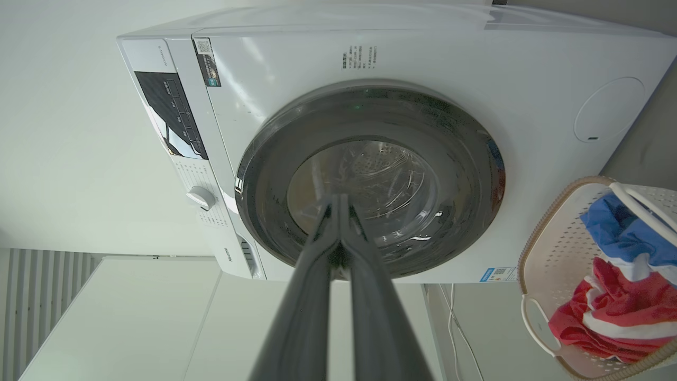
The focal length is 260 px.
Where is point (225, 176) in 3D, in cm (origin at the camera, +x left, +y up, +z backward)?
(21.1, 2.2, -50.4)

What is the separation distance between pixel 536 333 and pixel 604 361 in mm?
101

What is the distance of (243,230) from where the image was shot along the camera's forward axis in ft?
1.965

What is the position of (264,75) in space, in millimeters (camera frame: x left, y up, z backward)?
(101, 161, -374)

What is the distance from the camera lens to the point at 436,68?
1.188 ft

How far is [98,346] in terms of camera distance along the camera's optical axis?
1.281 m

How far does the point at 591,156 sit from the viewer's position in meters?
0.451

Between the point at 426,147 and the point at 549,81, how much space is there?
0.199m

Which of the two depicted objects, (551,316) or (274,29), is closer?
(274,29)

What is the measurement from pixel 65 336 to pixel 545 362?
2.126 meters

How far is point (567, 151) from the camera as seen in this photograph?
444 millimetres

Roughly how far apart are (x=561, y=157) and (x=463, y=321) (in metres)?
0.945

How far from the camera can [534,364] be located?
0.688m

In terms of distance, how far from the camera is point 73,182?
1443 millimetres

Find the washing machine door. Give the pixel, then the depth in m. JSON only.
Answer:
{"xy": [264, 211], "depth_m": 0.506}

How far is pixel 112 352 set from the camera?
4.143ft

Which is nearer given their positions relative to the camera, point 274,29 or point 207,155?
point 274,29
